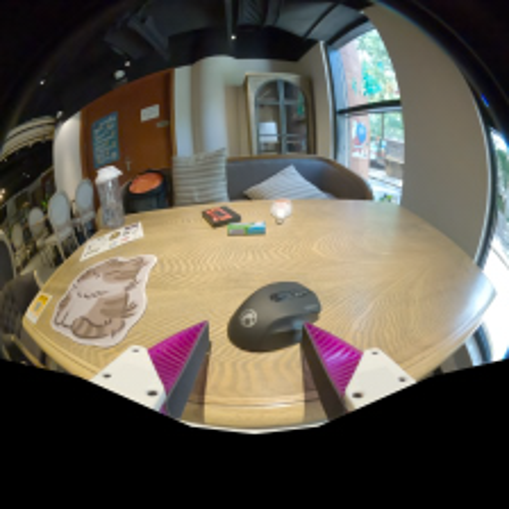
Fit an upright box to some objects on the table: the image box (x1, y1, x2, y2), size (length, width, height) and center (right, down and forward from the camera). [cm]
black computer mouse: [227, 282, 320, 352]; [10.1, 6.1, 3.8]; [2.5, 7.0, 20.7] cm

